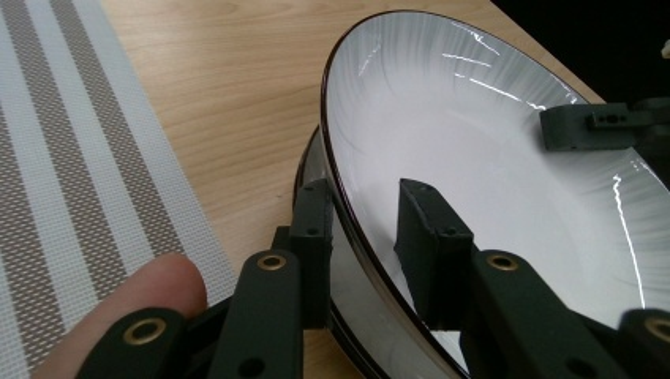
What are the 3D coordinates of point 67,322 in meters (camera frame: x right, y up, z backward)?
(-0.093, -0.047, -0.118)

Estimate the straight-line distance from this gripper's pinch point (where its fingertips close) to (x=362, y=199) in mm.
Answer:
3

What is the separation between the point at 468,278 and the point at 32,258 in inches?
5.89

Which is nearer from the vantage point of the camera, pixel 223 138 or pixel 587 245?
pixel 587 245

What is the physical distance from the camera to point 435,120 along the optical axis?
0.17 metres

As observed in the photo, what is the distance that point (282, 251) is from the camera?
0.230ft

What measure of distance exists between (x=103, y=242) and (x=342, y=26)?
0.26m

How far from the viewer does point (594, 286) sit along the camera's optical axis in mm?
144

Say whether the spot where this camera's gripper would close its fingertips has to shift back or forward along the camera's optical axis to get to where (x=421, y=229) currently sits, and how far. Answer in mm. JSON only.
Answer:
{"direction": "back", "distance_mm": 37}

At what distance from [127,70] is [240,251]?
0.413 ft

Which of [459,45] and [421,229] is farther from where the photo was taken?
[459,45]

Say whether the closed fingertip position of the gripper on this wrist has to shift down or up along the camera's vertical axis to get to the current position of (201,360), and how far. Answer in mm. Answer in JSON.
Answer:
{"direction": "down", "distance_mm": 22}

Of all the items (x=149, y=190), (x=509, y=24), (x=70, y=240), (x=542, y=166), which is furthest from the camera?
(x=509, y=24)

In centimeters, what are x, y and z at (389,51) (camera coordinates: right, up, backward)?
(2.5, 6.2, -15.4)

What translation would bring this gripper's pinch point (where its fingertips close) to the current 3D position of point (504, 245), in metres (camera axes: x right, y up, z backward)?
(0.066, -0.019, -0.039)

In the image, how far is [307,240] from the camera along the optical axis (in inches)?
2.78

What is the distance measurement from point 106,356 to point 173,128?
0.15 metres

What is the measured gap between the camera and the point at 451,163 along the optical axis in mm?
162

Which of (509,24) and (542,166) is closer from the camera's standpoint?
(542,166)

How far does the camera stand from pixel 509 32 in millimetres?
440

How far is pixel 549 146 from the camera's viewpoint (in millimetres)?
178

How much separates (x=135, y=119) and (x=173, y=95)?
27 mm

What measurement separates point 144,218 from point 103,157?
38 mm

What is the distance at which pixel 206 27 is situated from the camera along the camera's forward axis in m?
0.24

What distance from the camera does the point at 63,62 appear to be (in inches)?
7.03

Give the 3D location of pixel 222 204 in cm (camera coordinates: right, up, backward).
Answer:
(-5.4, -0.8, -16.5)

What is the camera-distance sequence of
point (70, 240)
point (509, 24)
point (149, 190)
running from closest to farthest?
1. point (70, 240)
2. point (149, 190)
3. point (509, 24)
